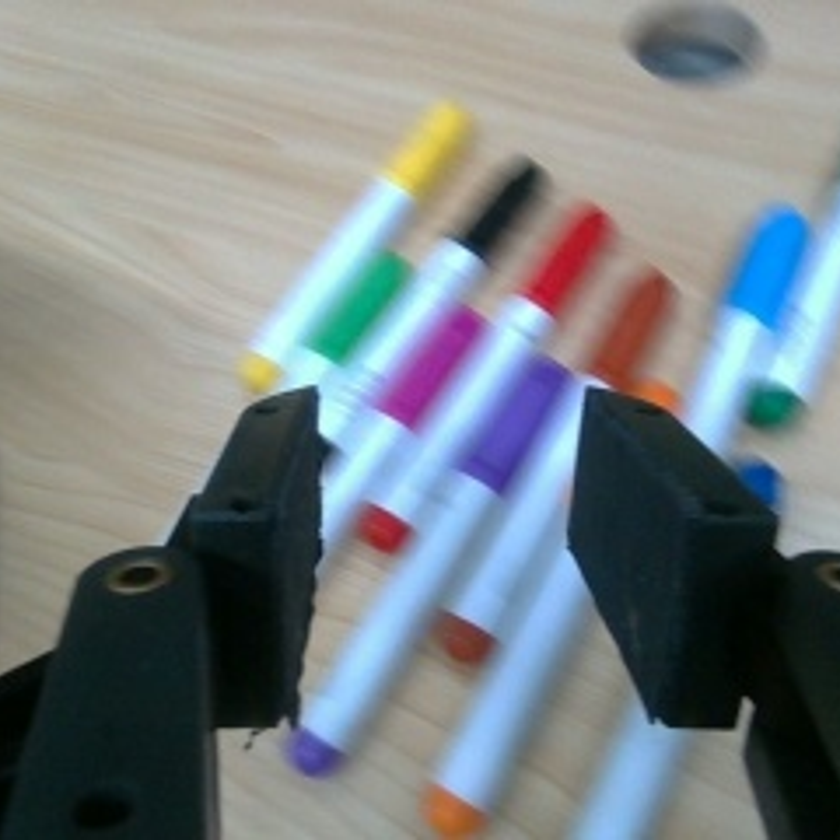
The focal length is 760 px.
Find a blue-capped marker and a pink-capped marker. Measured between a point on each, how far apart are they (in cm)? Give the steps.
Blue-capped marker: pixel (743, 341), depth ≈ 22.2 cm
Pink-capped marker: pixel (386, 428), depth ≈ 22.7 cm
Gap in the image plane ≈ 10.8 cm
Depth gap = 22.7 − 22.2 = 0.5 cm
Straight-line distance = √(gap in the image plane² + depth gap²) = √(10.8² + 0.5²) = 10.8 cm
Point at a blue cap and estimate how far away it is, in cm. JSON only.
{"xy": [764, 278], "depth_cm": 23.0}
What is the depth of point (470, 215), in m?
0.261
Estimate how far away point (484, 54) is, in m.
0.316
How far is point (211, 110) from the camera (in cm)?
32.6
